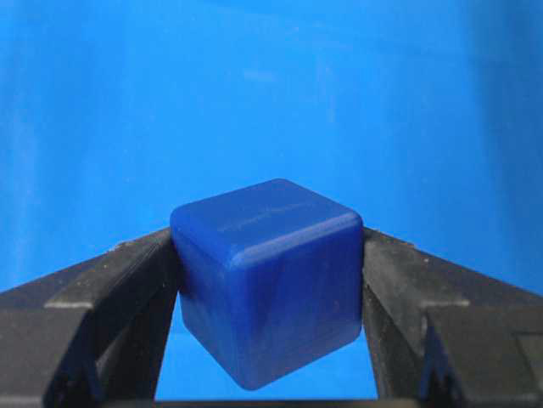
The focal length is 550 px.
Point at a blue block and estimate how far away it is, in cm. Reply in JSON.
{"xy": [270, 251], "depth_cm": 12.1}
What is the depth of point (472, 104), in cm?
49.4
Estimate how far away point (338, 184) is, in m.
0.443
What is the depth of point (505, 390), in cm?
7.6
